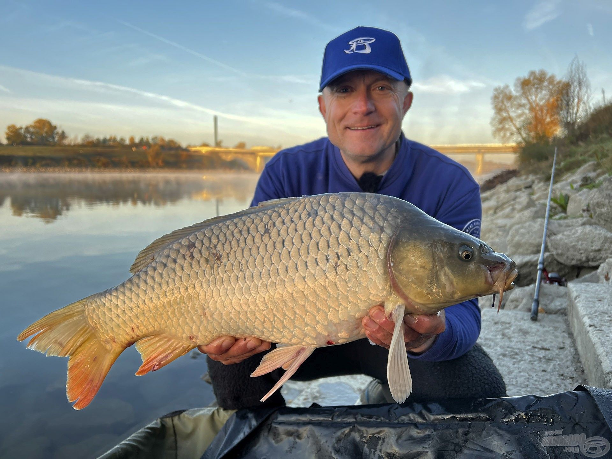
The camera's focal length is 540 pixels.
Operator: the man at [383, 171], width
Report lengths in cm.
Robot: 46.7 centimeters.
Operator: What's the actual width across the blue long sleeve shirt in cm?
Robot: 50.9 centimeters.
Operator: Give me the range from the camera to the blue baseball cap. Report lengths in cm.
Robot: 108.6 centimeters.
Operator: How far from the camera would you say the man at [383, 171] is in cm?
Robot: 117.9 centimeters.
